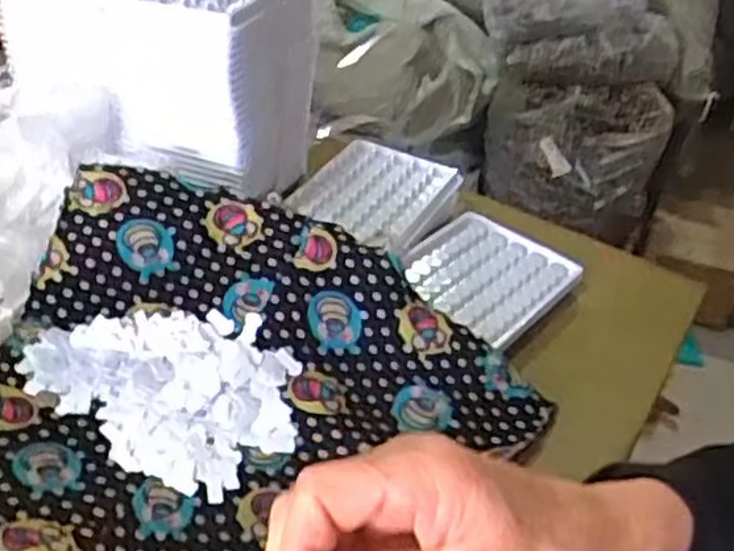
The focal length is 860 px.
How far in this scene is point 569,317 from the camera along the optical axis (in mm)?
568

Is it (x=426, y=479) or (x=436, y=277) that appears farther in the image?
(x=436, y=277)

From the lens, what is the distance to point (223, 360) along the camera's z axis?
472 mm

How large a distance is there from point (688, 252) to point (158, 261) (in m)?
1.561

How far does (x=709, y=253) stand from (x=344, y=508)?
5.658 feet

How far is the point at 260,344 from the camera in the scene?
1.584ft

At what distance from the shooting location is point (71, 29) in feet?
1.774

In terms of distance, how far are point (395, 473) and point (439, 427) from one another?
7.48 inches

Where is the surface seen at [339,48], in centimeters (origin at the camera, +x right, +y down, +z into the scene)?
(-5.3, -43.2, 164.2)

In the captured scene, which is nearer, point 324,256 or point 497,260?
point 324,256

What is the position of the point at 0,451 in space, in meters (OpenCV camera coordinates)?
(-0.181, 0.087, 0.419)

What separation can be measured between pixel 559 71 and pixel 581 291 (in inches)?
47.15

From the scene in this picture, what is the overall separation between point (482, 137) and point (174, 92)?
1388mm

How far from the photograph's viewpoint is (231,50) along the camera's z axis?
502 millimetres

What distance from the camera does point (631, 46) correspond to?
5.484 ft

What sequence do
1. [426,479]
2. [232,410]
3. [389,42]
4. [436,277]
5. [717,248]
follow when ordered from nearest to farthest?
[426,479], [232,410], [436,277], [389,42], [717,248]

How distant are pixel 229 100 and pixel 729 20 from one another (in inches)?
98.99

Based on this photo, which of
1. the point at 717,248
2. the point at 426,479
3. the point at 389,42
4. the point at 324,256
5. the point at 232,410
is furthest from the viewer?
the point at 717,248

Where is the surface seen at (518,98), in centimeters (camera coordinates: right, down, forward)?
(29.4, -34.6, 170.0)

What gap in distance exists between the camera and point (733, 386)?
5.543 feet

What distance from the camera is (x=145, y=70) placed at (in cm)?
53.7

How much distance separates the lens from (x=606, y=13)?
1659mm

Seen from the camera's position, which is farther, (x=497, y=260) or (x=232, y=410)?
(x=497, y=260)
